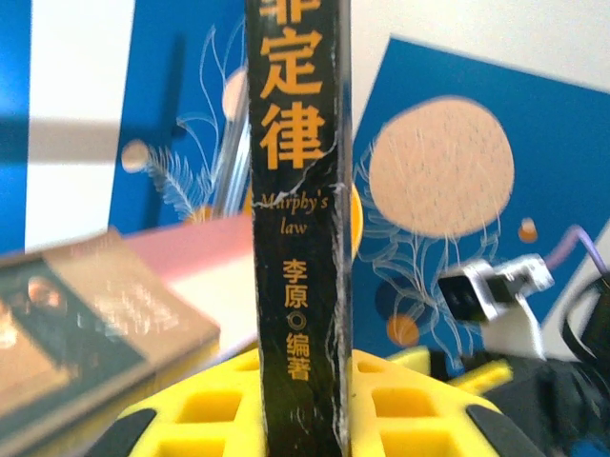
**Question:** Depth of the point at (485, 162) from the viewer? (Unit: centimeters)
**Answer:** 60 cm

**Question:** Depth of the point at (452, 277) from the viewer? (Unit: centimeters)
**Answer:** 29 cm

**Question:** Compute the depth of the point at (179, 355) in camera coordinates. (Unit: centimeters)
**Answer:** 26 cm

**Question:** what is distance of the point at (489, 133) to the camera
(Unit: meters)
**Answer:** 0.59 m

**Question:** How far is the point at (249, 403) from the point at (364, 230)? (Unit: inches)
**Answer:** 26 in

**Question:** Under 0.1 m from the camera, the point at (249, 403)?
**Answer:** yes

